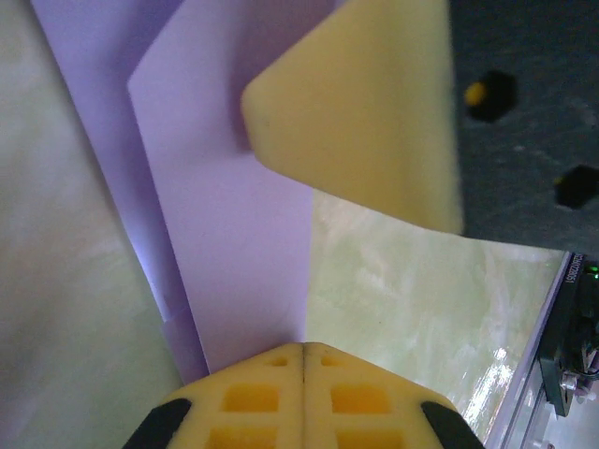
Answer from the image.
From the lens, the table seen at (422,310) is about 0.144 m away.
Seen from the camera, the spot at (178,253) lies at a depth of 0.070 m.
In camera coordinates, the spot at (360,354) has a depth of 0.118 m.
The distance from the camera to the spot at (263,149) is 0.067 m.
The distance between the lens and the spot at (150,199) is 0.069 m.
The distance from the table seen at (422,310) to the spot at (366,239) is 0.047 m.
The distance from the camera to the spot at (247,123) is 0.069 m.
